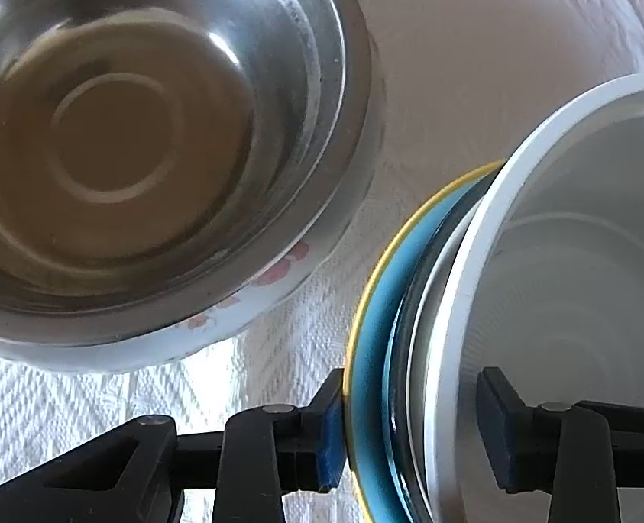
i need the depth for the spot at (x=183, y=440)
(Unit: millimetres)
95 millimetres
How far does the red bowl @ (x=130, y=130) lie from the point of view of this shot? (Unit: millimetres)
Not in frame
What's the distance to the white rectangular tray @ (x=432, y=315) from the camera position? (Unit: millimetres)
Not found
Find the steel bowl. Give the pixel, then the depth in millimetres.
(x=108, y=123), 205 millimetres
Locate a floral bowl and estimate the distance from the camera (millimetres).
(x=260, y=307), 160 millimetres
